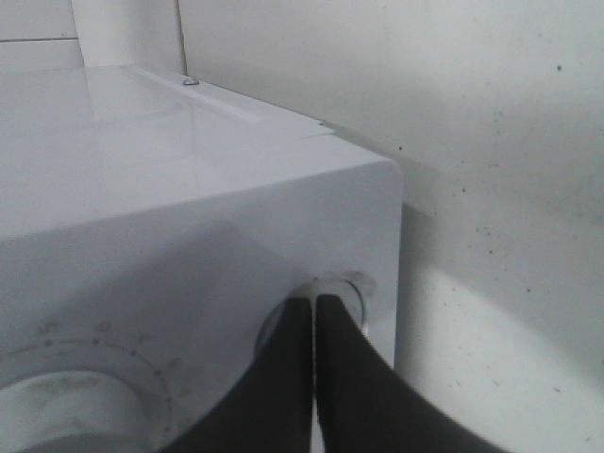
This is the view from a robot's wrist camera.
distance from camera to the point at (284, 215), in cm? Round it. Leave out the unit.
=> 11
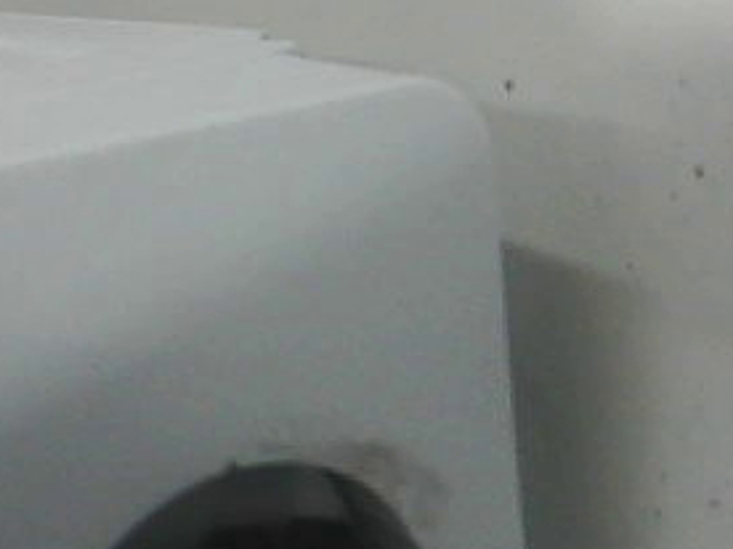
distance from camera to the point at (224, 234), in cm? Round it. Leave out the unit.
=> 10
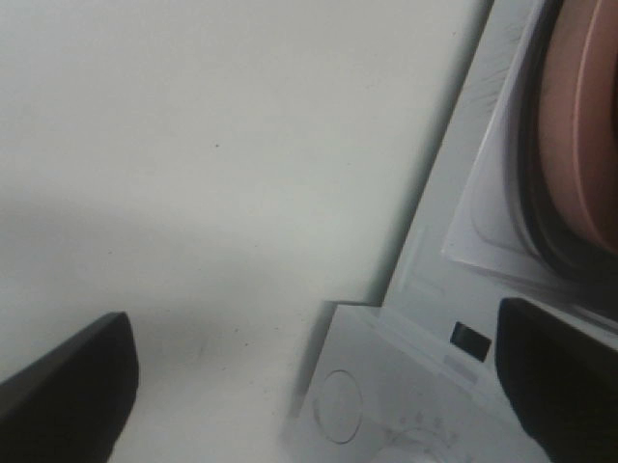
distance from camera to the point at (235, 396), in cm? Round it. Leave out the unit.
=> 29
